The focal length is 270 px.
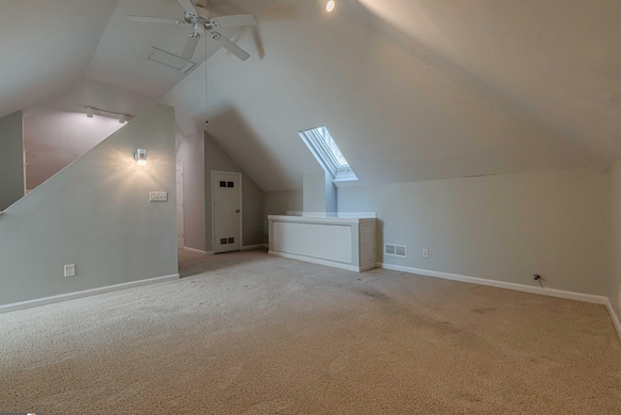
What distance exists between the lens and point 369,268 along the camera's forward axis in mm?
4506

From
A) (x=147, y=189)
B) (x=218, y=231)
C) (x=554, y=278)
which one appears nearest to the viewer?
(x=554, y=278)

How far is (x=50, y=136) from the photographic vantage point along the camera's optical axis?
5087 mm

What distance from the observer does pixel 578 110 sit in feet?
6.05

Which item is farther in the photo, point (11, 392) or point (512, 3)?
point (11, 392)

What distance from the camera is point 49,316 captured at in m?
2.75

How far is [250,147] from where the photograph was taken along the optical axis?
6023 mm

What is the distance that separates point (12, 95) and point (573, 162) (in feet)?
21.9

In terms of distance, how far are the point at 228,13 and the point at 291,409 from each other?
157 inches

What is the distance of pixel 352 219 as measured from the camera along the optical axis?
14.5 feet

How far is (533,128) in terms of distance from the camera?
2.77m

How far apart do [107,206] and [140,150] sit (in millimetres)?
819

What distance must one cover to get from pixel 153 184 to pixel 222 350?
2720 mm

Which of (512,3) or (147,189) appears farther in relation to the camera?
(147,189)

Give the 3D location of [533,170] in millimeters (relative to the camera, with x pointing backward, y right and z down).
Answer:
(-3256, 2688, -443)

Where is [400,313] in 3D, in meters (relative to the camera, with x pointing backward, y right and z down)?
(-2.69, 0.89, 1.04)

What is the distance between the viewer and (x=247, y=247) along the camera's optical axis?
695cm

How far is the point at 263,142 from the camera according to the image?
18.6ft

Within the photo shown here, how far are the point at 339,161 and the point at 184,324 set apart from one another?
379 cm

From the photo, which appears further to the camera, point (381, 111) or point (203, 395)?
point (381, 111)

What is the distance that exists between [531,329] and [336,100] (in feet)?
10.8

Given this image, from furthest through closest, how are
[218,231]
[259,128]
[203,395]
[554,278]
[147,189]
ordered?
[218,231], [259,128], [147,189], [554,278], [203,395]

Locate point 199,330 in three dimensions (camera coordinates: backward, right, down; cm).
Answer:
(-240, -96, 106)
